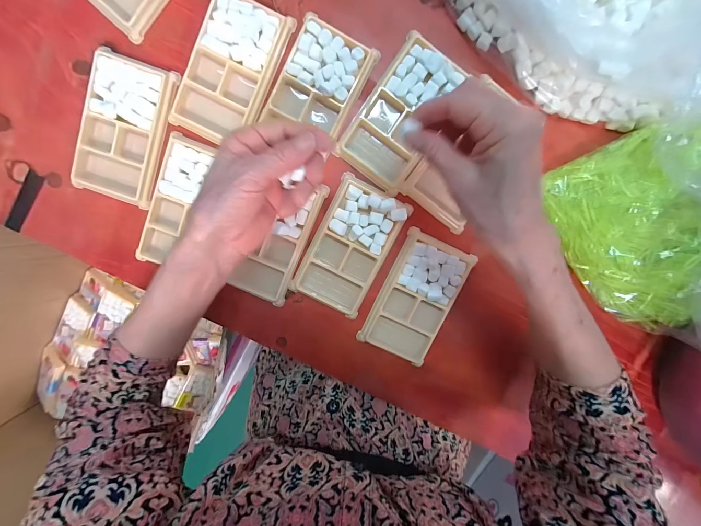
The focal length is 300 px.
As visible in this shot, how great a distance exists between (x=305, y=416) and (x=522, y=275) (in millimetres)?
293

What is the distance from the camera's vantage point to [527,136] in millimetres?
171

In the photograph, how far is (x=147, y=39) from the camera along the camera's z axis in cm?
29.6

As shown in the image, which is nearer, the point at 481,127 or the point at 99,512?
the point at 481,127

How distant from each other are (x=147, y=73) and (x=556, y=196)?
1.381 feet

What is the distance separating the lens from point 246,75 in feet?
0.97

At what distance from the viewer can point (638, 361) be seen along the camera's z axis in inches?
13.55

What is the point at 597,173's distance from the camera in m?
0.28

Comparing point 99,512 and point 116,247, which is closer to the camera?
point 99,512

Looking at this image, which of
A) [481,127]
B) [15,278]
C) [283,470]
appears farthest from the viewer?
[15,278]

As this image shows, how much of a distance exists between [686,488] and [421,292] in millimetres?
499

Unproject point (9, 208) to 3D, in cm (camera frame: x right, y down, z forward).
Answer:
(-36.5, -5.8, 32.1)

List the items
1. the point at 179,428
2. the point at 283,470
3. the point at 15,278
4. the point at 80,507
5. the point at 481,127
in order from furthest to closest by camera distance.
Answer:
1. the point at 15,278
2. the point at 179,428
3. the point at 283,470
4. the point at 80,507
5. the point at 481,127

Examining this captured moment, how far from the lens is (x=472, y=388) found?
0.34 meters

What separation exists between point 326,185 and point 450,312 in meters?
0.19

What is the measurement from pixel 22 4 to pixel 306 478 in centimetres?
52.9

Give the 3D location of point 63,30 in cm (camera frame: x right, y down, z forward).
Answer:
(-28.4, -23.0, 29.7)

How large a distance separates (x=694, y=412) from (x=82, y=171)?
0.66 m

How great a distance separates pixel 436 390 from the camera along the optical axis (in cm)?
34.5

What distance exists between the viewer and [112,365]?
24.6 centimetres

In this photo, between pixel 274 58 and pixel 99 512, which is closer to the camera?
pixel 99 512

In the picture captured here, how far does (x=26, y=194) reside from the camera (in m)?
0.32

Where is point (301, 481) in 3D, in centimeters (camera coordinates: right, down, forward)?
(-4.3, 19.1, 26.2)
